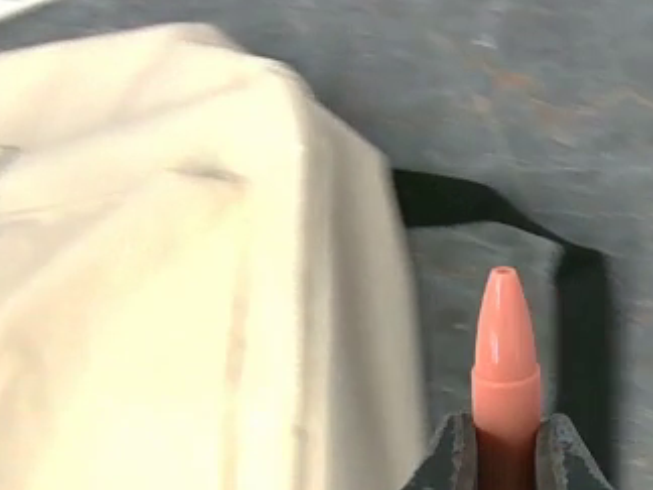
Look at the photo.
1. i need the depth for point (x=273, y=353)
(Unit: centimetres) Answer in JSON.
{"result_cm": 28.1}
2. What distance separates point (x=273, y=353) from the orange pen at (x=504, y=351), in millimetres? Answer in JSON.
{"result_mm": 158}
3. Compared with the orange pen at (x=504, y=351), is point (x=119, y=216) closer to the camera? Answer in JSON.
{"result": false}
